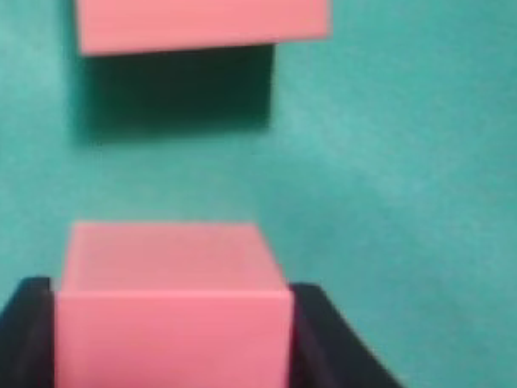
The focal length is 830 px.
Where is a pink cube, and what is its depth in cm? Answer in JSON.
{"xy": [170, 375], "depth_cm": 10.6}
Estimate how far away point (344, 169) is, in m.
0.135
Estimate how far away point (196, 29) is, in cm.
10.0
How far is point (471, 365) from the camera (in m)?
0.142
